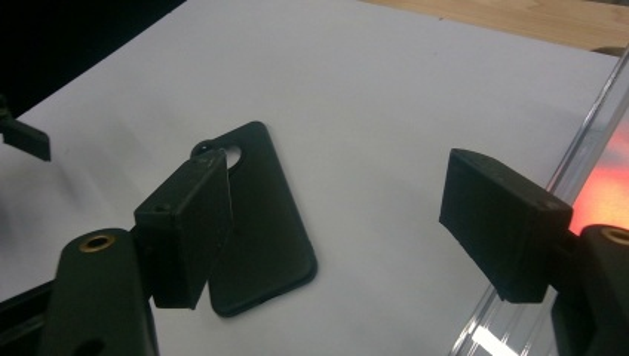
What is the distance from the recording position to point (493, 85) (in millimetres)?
271

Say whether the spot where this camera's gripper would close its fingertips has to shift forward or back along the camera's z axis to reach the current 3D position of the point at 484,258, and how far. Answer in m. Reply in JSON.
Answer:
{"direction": "back", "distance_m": 0.025}

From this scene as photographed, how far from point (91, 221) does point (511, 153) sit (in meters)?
0.36

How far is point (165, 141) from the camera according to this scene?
0.34 metres

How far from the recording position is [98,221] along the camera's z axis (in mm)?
299

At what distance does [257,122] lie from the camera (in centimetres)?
30.5

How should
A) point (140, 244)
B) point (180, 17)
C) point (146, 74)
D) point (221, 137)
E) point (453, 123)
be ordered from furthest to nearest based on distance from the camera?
point (180, 17) > point (146, 74) > point (221, 137) > point (453, 123) > point (140, 244)

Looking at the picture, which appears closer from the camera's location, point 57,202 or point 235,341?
point 235,341

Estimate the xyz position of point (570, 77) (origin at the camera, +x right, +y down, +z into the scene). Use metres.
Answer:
(0.204, -0.080, 0.255)

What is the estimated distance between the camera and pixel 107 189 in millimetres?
321

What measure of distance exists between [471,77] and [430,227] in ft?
0.49

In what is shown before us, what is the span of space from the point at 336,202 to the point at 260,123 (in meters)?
0.11

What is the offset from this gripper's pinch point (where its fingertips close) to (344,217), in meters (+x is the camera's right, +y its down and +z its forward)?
(0.014, 0.022, 0.124)

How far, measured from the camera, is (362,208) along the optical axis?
237mm

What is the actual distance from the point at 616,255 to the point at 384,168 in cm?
19.1

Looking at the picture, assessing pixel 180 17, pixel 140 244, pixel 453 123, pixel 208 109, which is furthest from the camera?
pixel 180 17

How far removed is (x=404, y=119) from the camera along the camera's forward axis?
0.27 m

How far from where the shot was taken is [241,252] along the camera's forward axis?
0.23 m

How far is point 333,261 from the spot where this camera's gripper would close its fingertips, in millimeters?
120

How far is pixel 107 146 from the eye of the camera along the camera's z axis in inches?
14.23

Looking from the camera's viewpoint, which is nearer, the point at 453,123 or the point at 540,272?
the point at 540,272

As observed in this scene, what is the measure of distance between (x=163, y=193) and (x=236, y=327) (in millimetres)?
166

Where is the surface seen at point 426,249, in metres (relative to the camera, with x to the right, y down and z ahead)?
(0.073, 0.047, 0.209)

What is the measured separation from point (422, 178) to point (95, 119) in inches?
15.45

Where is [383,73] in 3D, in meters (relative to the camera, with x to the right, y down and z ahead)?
(0.068, -0.101, 0.313)

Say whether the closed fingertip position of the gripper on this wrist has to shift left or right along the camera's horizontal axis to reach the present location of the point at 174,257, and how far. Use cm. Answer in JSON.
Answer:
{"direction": "left", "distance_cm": 4.0}

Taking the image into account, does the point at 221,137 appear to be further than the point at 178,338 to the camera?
Yes
